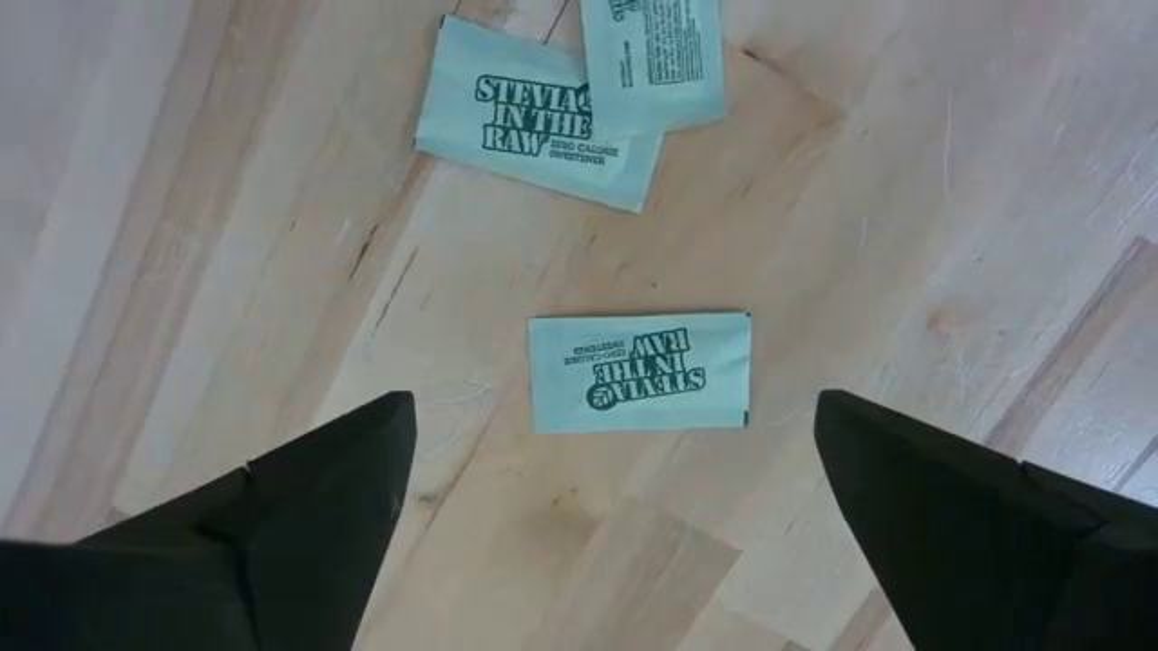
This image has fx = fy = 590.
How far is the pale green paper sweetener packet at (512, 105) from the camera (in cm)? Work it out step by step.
Physical size: about 6.3 cm
Edge pixels: (428, 81), (659, 149)
Size in pixels = sqrt((659 - 428)^2 + (149 - 81)^2) = 241 px
Depth = focal length * physical size / size in pixels = 590 * 6.3 / 241 = 15.4 cm
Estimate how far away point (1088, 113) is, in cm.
15.4
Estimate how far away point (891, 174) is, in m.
0.158
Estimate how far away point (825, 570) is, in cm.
18.2
